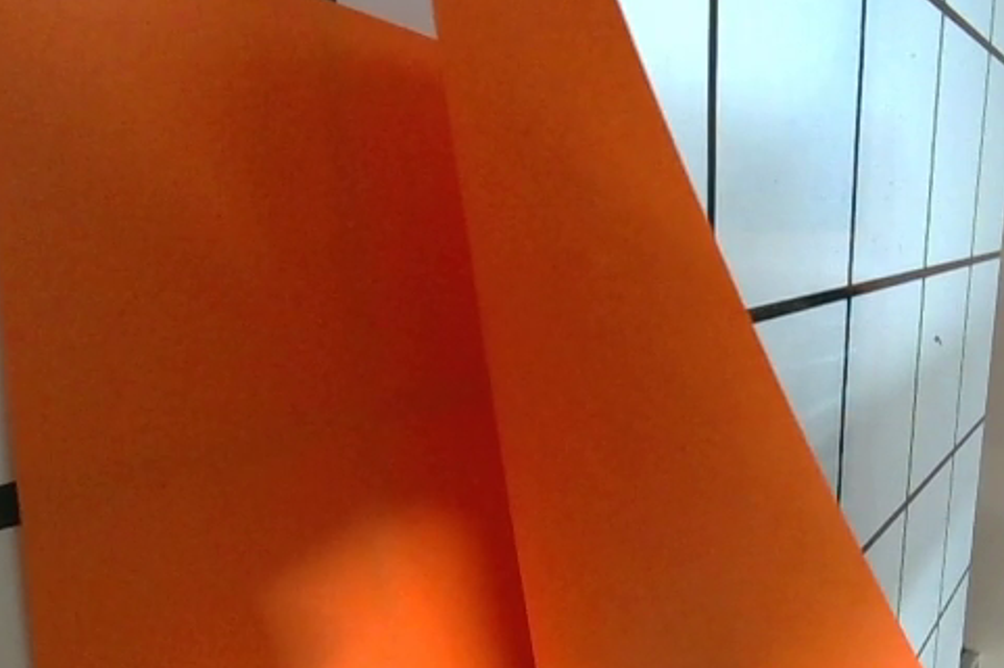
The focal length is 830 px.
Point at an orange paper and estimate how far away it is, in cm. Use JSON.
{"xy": [295, 224], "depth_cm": 9.4}
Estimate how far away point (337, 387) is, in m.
0.102
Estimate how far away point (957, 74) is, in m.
0.346
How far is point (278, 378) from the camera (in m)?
0.095
